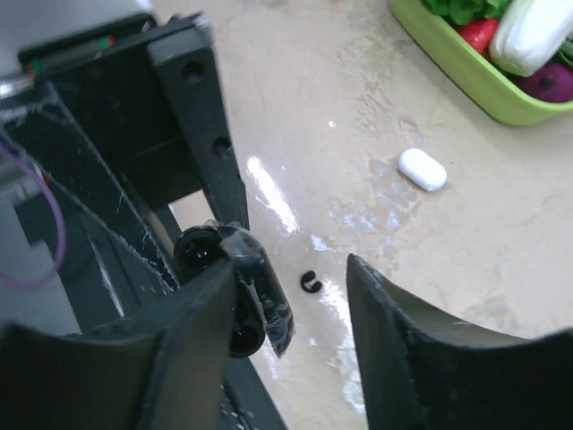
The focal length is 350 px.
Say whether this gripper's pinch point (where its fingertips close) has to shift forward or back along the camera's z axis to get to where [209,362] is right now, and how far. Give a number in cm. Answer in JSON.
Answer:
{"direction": "back", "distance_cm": 5.2}

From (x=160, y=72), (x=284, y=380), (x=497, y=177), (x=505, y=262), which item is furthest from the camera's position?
(x=497, y=177)

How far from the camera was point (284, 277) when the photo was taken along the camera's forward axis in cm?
42.9

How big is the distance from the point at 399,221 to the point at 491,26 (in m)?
0.279

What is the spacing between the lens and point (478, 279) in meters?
0.433

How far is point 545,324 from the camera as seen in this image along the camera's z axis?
1.369 ft

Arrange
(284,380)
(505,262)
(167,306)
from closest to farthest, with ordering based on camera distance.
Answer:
(167,306) < (284,380) < (505,262)

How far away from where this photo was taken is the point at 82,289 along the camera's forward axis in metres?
0.412

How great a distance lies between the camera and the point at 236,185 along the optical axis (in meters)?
0.157

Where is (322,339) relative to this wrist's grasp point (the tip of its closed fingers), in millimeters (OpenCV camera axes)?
(35, 120, 259)

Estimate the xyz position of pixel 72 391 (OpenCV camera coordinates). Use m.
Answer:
(-0.028, 0.022, 0.044)

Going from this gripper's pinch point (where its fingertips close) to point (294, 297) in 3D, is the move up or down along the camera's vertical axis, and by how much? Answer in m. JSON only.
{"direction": "down", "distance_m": 0.075}

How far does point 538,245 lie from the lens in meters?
0.448

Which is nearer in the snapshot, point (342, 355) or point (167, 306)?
point (167, 306)

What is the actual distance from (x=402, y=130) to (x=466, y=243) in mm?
177

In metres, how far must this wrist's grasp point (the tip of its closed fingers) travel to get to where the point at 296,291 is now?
0.283

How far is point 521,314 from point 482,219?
125mm

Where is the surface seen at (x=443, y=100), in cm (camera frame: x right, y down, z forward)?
(22.0, -17.6, 51.4)

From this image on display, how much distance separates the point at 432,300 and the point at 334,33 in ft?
1.389

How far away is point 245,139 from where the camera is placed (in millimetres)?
488

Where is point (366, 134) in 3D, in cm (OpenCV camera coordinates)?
(10.2, -12.0, 49.4)

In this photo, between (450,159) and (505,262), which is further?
(450,159)

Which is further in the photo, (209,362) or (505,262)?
(505,262)

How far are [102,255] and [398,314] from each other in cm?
43.1

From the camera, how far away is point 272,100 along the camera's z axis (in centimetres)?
50.8

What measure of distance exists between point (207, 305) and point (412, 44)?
0.580m

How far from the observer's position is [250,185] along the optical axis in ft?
1.529
